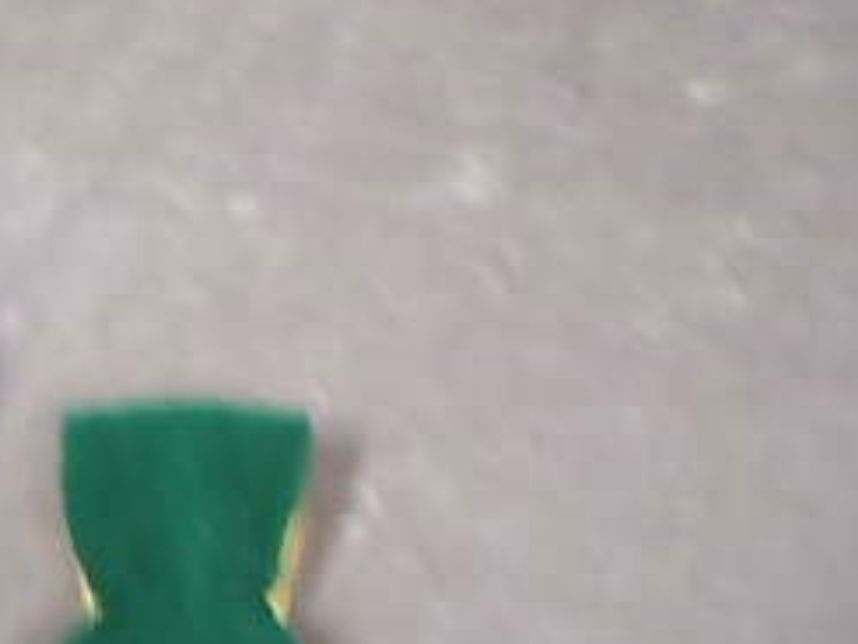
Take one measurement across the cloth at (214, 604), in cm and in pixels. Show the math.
Physical span ≈ 5.5 cm
Edge pixels: (80, 591), (293, 612)
Span in pixels = √((293 - 80)² + (612 - 591)²) = 214 px
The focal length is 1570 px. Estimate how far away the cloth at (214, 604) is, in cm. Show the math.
Distance from the camera = focal length · physical span / span in pixels = 1570 · 5.5 / 214 = 40.4 cm
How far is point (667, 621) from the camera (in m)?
0.412
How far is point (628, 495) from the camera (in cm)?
43.5
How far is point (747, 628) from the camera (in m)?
0.410
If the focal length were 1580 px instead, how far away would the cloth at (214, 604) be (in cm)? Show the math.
Distance from the camera = focal length · physical span / span in pixels = 1580 · 5.5 / 214 = 40.6 cm
